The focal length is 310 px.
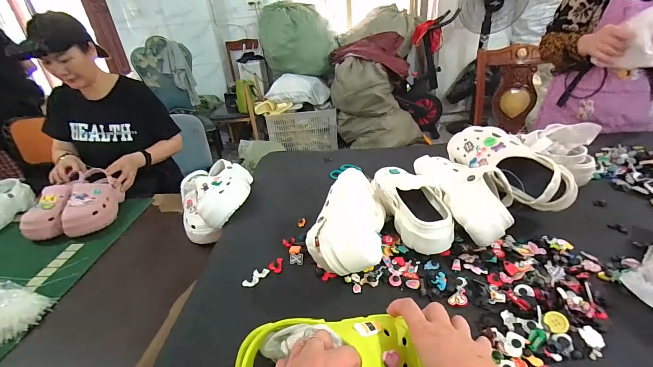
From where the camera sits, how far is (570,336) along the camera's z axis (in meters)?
0.42

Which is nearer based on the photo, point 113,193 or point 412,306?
point 412,306

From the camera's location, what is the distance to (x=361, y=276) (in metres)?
0.56

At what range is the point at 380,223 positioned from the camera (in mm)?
606

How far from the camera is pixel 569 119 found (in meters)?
1.09

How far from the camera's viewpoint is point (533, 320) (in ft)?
1.46

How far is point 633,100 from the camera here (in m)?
0.97

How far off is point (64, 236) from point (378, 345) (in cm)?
96.9

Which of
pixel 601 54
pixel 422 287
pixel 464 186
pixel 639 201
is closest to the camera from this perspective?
pixel 422 287

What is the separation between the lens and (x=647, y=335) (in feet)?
1.38

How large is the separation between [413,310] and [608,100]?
1.12 m

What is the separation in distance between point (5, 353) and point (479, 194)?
93.9 cm

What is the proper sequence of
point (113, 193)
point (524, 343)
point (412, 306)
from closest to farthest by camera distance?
point (412, 306)
point (524, 343)
point (113, 193)

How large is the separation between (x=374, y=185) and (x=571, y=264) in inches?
15.27

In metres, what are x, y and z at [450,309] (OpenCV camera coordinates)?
(0.197, 0.200, 0.492)

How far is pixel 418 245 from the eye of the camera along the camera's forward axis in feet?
1.90

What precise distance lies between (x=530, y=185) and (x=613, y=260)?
0.18 metres

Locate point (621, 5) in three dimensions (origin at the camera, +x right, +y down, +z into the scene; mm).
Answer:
(858, -518, 901)

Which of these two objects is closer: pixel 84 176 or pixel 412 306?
pixel 412 306

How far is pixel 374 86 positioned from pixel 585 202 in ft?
6.06

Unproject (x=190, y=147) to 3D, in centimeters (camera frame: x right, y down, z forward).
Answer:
(-65.8, -17.4, 150.0)

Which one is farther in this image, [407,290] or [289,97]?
[289,97]

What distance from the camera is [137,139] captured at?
1.19m
